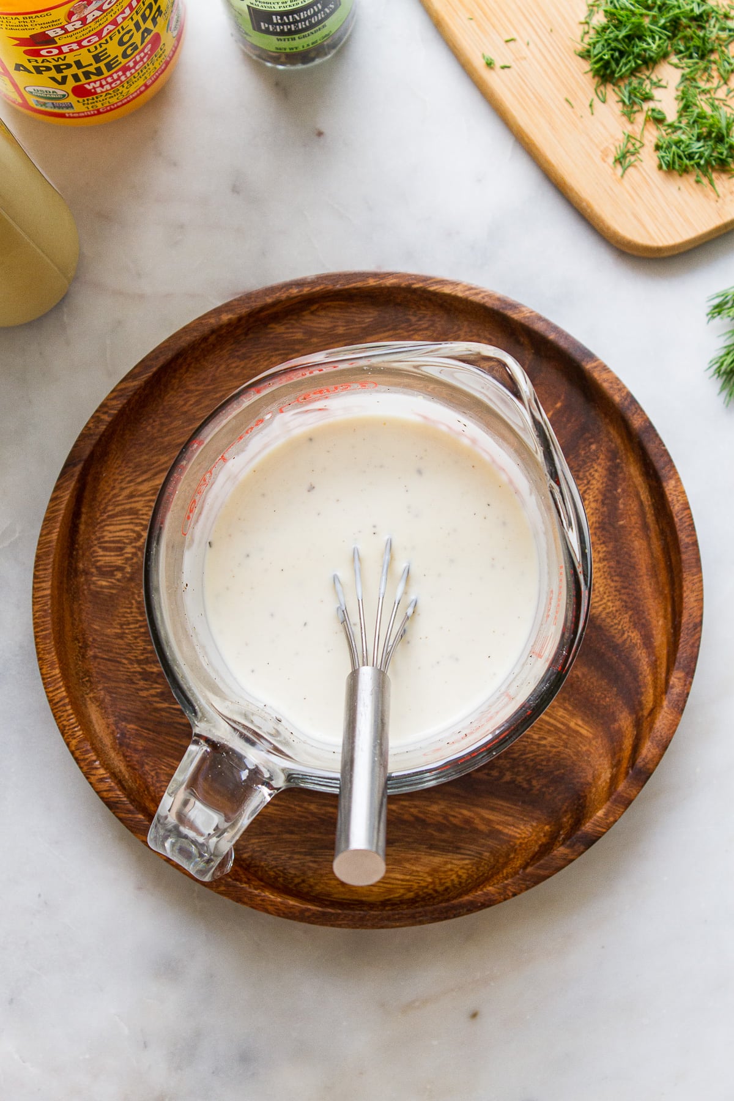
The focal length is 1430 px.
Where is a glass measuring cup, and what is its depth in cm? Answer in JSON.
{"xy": [180, 545], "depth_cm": 47.5}
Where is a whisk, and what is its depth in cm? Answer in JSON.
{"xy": [366, 730], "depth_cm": 42.8}
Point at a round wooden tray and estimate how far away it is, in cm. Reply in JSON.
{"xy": [446, 818], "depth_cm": 49.4}
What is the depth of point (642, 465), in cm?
49.8
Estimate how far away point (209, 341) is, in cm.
50.3
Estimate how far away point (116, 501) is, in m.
0.503
